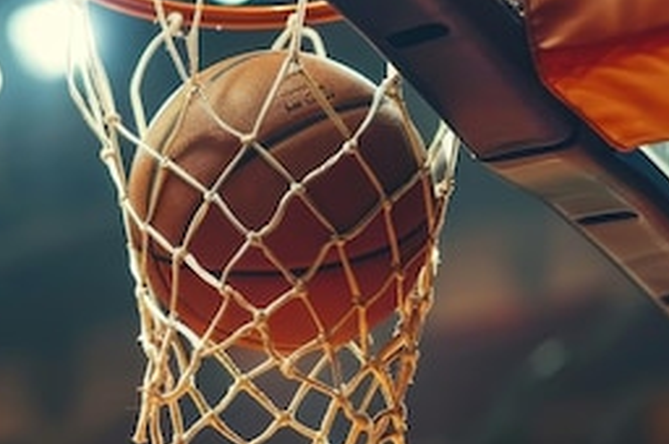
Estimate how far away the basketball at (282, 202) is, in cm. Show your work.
Edges: (129, 202), (437, 202)
Real size ≈ 28.0 cm
Apparent size = 437 - 129 = 308 px
Focal length ≈ 1980 px
Depth = focal length × real size / apparent size = 1980 × 28.0 / 308 = 180.0 cm
